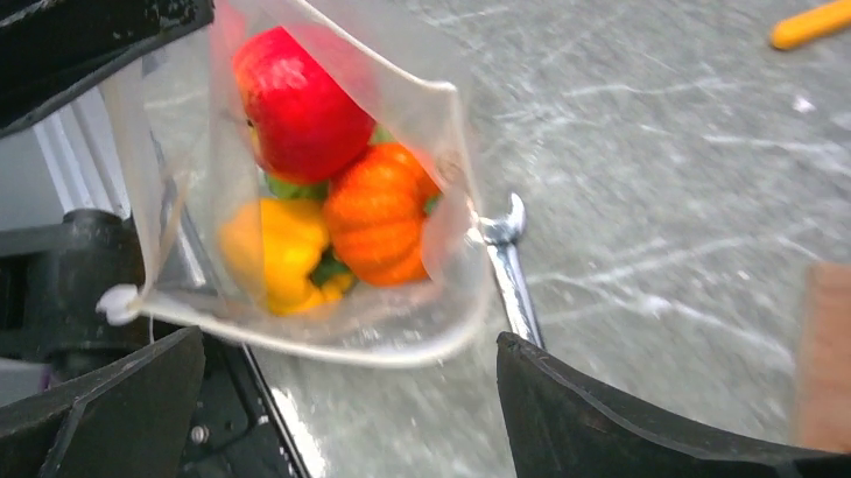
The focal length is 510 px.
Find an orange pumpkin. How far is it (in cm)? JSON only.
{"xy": [382, 189], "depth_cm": 26.4}
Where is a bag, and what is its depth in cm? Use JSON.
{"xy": [259, 300], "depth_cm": 29.3}
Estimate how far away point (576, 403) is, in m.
0.091
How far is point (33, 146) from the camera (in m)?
0.458
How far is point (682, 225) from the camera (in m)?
0.348
